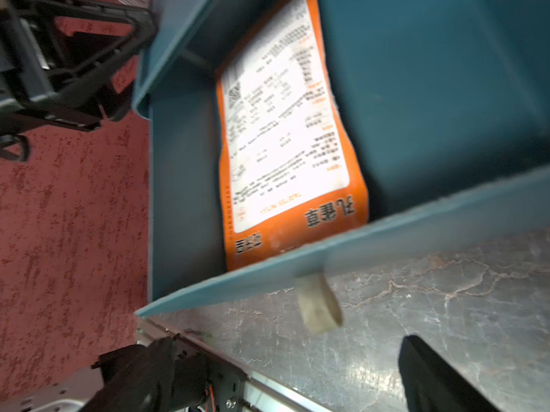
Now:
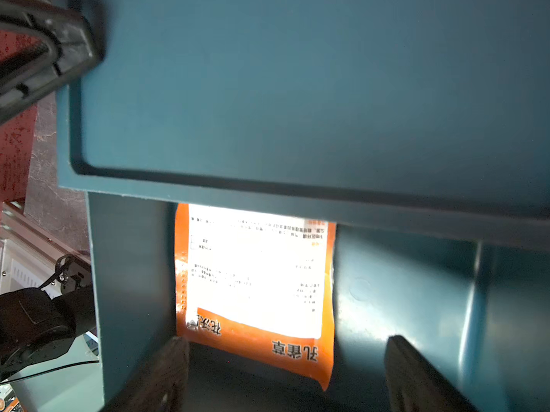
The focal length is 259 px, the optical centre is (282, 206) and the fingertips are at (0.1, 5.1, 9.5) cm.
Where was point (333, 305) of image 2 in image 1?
[348, 134]
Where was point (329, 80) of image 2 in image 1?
out of view
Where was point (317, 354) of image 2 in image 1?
[353, 203]
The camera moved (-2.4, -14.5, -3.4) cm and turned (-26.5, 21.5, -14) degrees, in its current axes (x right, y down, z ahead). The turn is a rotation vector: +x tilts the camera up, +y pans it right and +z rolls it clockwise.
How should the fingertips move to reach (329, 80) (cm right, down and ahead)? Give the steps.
Match in image 1: out of view, so can't triangulate
Depth by eye ≈ 7.6 cm
Right of the camera ≈ 1.4 cm
Down from the camera ≈ -3.4 cm
Offset = (right, down, depth) - fingertips = (1.4, -3.4, 7.6) - (0.1, 5.1, 9.5) = (1.3, -8.5, -1.9) cm
Would the fingertips close on that exact spot? no
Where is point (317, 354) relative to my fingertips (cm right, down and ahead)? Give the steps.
Match in image 1: (353, 203)
Lens distortion: small
Without the rotation = (353, 203) rotated by (26.5, -21.5, 14) degrees = (270, 82)
Disparity in y = 82 - 354 = -272 px
Pixels from centre = 82 - 206 = -124 px
Depth = (focal length · move down - pixels from centre · move ahead) / disparity = (259 · (-14.5) - (-124) · (-3.4)) / (-272) = (-3755.5 - 421.6) / (-272) = -4177.1 / (-272) = 15.4 cm
Right of the camera ≈ 2.1 cm
Down from the camera ≈ 8.2 cm
Offset = (right, down, depth) - fingertips = (2.1, 8.2, 15.4) - (0.1, 5.1, 9.5) = (2.0, 3.1, 5.9) cm
Would the fingertips close on that exact spot? no
